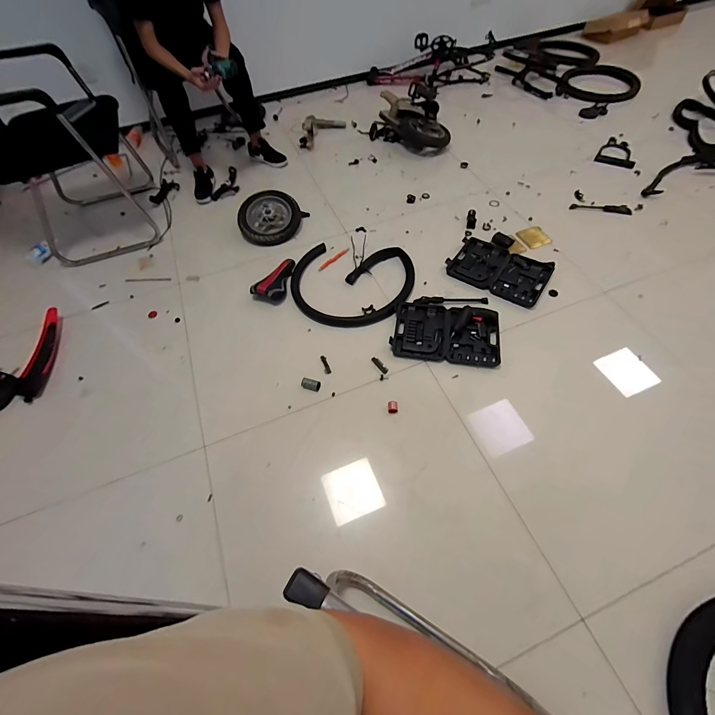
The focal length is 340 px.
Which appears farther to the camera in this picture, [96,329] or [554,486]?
[96,329]

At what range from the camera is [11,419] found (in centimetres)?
112.9

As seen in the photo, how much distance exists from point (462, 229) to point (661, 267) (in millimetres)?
773

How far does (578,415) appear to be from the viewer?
1.05 m

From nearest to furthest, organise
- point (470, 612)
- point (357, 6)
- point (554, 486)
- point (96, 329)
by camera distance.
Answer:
point (470, 612) → point (554, 486) → point (96, 329) → point (357, 6)

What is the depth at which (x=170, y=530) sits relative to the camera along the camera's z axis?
0.96 metres

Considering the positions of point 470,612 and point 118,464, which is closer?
point 470,612

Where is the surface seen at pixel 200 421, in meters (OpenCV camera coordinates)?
(-0.535, 0.217, 1.153)

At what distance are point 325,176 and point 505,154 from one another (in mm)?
979

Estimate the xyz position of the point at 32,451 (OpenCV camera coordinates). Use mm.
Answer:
(-1048, 304, 1095)

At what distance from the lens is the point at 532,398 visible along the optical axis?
1.10 metres

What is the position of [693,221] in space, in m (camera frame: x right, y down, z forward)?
(1.488, -0.602, 1.502)

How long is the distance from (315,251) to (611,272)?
1.22 meters

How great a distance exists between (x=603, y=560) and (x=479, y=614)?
385mm

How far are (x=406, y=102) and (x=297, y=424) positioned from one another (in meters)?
1.80

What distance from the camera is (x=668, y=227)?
1.50m

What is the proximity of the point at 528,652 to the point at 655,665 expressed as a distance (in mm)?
287

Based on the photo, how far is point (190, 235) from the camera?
1653 millimetres

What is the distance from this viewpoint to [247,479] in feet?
3.39

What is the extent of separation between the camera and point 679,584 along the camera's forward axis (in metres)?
0.84

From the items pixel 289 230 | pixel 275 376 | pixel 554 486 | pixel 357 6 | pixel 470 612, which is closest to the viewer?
pixel 470 612

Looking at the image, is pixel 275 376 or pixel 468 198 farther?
pixel 468 198

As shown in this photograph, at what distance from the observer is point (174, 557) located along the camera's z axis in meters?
0.92
